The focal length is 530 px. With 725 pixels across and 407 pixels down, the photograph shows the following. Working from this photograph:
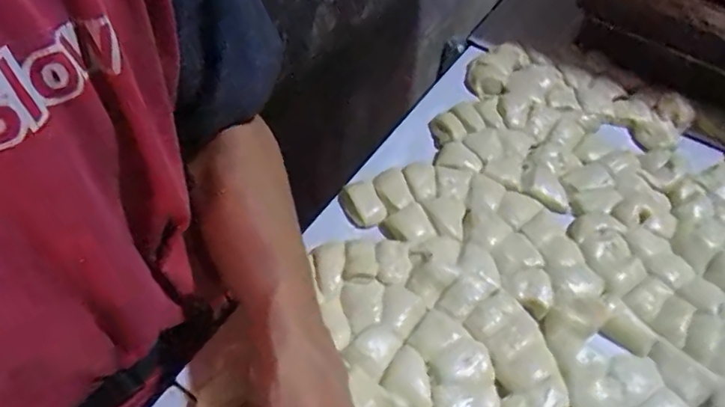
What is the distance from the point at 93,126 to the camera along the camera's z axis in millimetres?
260

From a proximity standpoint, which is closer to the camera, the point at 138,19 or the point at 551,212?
the point at 138,19

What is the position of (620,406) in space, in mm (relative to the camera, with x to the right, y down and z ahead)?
(186, 146, 383)

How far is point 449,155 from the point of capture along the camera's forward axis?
1.713 feet

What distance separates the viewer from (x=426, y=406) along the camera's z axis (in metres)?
0.37

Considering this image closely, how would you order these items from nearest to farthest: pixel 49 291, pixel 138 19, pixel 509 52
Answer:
pixel 138 19
pixel 49 291
pixel 509 52

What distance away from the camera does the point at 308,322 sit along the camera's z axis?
31.5 centimetres

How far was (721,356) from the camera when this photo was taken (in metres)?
0.40

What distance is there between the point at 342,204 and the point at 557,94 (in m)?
0.28

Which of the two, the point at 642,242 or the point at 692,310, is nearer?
the point at 692,310

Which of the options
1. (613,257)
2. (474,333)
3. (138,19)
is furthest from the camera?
(613,257)

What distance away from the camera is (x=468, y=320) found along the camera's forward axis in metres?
0.41

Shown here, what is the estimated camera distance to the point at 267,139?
38.6 cm

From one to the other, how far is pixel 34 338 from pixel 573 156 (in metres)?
0.47

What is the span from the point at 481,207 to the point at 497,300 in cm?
9.1

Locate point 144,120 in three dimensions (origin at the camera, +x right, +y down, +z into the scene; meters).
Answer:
(-0.114, -0.043, 0.278)

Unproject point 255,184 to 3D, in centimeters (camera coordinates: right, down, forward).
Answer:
(-7.2, -1.3, 35.5)

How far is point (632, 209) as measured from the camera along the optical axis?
1.582 feet

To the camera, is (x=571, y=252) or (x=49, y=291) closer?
(x=49, y=291)

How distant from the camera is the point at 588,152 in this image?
1.732 ft

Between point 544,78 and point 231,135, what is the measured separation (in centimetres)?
38.6

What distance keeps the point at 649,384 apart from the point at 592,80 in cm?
34.9

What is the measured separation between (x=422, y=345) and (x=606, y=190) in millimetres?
240
